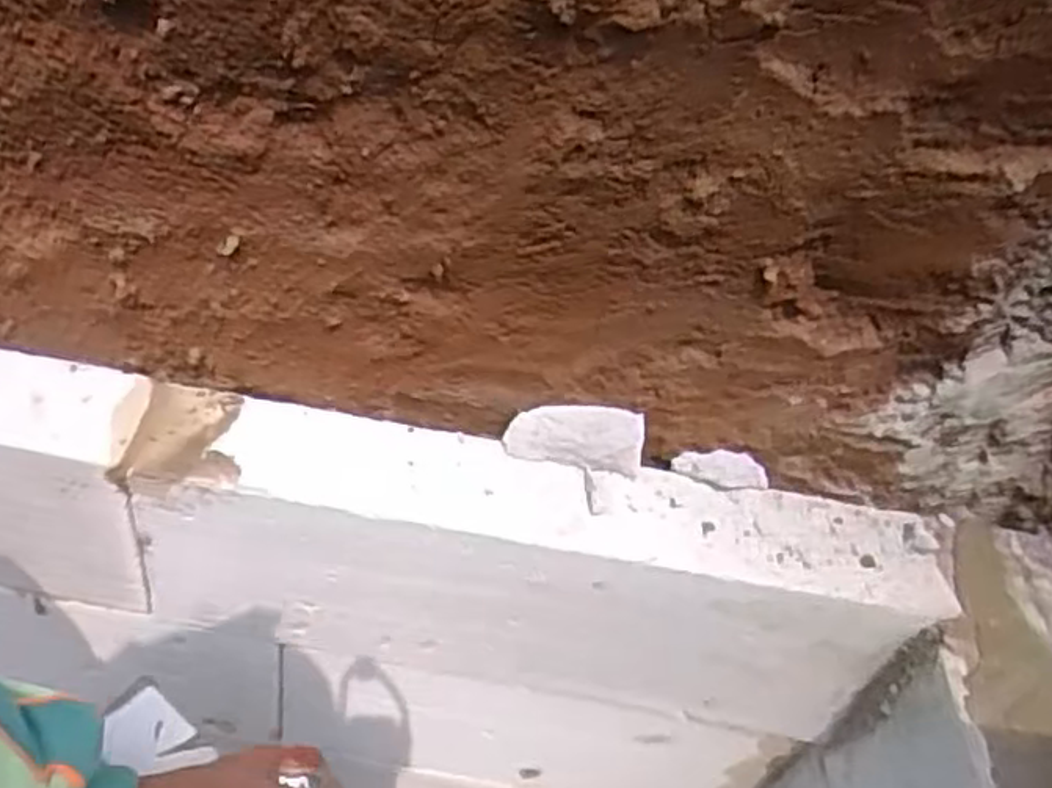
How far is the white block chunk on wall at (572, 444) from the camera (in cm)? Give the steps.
Endpoints: (506, 427), (644, 446)
Real size ~ 9.3 cm
Size in the image = sqrt((644 - 506)**2 + (446 - 427)**2) = 139 px
Focal length ~ 930 px
Depth = focal length * real size / size in the image = 930 * 9.3 / 139 = 62.2 cm
